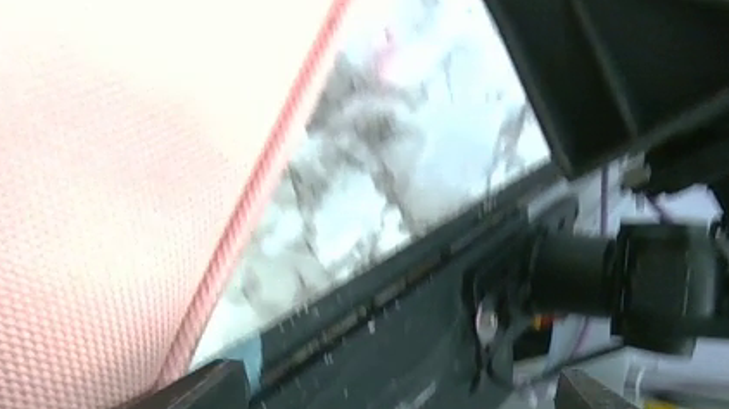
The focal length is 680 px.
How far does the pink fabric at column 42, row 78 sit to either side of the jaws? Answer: Left 0.087m
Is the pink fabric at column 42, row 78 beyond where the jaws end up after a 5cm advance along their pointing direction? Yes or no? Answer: Yes
